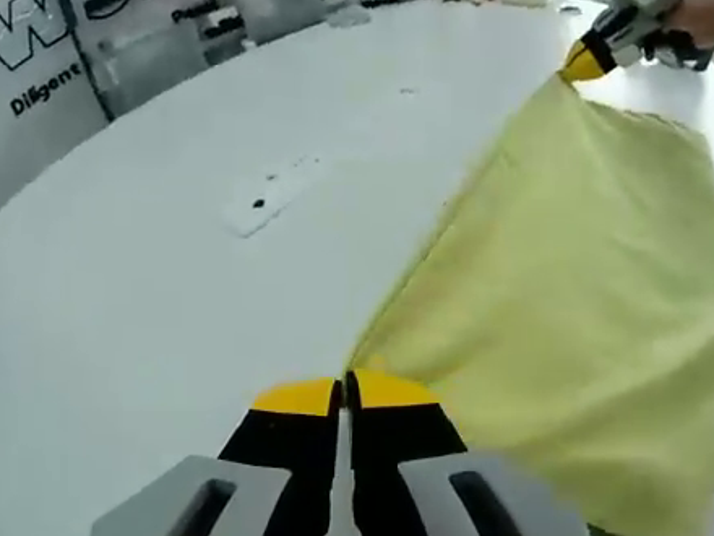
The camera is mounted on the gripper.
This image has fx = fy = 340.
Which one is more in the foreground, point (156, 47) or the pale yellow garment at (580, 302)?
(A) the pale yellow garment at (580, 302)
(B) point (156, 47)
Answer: A
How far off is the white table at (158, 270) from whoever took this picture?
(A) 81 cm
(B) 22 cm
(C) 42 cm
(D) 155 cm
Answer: B
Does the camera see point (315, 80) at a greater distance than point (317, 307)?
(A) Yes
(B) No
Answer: A
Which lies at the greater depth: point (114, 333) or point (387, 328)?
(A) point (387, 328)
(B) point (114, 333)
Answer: B
